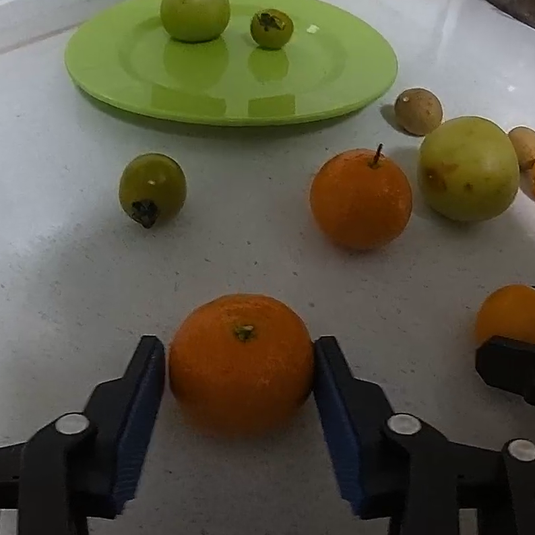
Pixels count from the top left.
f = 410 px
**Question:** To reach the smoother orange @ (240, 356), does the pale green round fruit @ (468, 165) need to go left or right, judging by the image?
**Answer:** left

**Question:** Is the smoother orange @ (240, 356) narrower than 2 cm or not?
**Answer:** no

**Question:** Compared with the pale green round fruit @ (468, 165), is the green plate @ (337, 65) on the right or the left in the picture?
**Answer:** left

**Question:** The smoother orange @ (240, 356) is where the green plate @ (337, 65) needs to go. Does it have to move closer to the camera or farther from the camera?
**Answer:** closer

